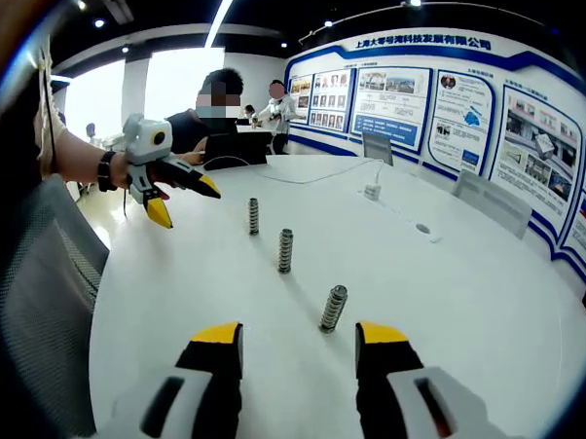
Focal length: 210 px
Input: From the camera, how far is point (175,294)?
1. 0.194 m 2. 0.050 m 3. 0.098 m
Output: 1
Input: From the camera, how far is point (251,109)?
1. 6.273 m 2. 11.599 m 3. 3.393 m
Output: 3
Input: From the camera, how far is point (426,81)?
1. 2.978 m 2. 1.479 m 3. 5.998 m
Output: 2
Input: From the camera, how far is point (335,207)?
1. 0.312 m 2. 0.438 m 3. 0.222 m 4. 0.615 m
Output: 2
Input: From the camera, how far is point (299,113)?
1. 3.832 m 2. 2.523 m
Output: 1
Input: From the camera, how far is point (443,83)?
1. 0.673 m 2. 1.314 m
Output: 2
